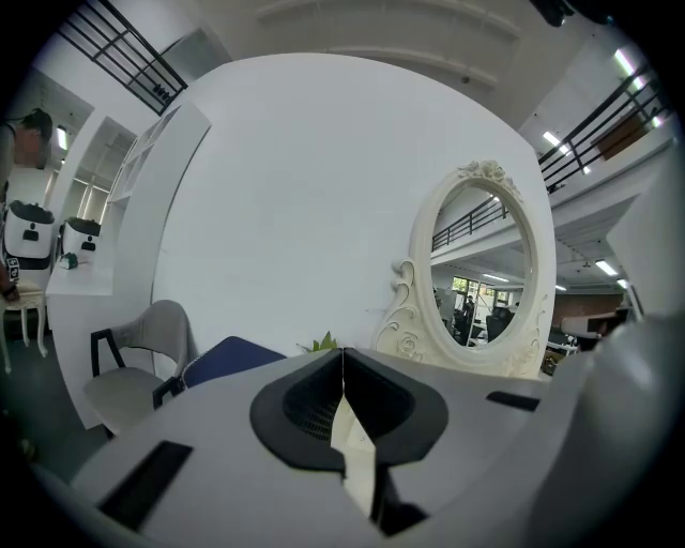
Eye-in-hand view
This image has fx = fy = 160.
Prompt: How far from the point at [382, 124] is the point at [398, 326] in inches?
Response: About 30.1 inches.

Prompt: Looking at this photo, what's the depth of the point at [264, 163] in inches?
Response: About 22.3 inches.

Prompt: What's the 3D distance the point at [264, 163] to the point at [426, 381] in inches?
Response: About 31.5 inches.

